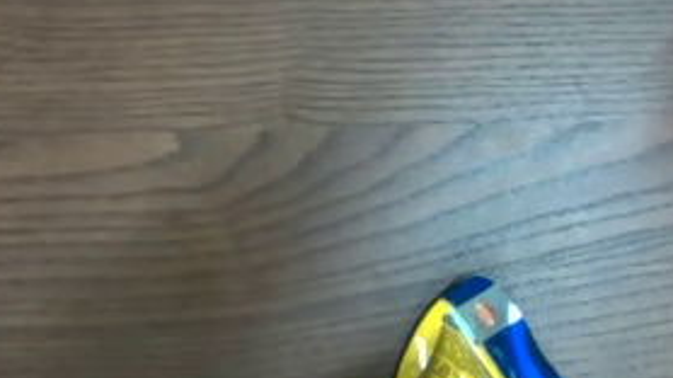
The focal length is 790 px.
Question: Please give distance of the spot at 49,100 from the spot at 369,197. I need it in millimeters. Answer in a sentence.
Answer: I get 146 mm.

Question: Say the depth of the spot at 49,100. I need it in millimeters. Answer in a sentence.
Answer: The depth is 365 mm.

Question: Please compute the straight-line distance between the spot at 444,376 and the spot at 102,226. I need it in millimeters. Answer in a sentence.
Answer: That's roughly 162 mm.

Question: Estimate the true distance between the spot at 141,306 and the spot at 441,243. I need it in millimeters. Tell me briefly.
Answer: Looks like 134 mm.

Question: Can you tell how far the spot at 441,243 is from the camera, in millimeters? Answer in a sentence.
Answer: I'd say 347 mm.

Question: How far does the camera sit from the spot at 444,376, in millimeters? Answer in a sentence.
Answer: Its depth is about 324 mm.

